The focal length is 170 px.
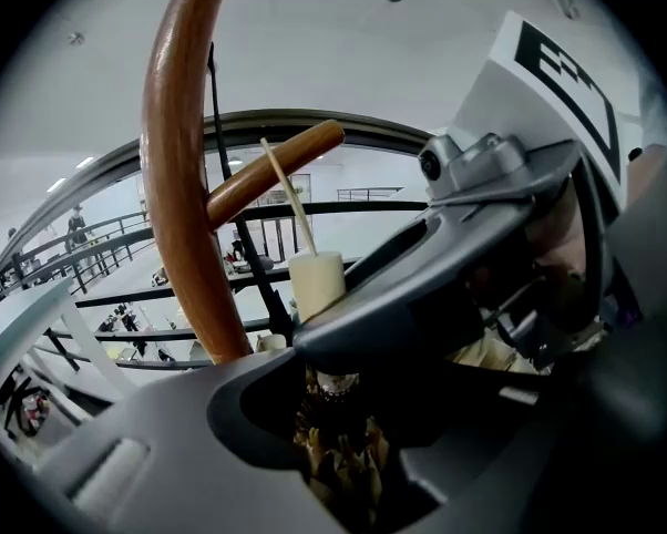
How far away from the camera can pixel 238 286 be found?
1.489ft

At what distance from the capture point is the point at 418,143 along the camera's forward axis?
38.4 centimetres

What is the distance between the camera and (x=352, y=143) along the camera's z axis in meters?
0.359

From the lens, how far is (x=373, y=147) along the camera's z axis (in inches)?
14.99

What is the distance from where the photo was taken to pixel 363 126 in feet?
1.093

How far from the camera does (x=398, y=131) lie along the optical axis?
0.357 meters

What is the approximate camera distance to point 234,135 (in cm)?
27.2

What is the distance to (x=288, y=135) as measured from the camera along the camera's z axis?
30.9 cm

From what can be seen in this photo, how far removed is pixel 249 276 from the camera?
47.0 centimetres
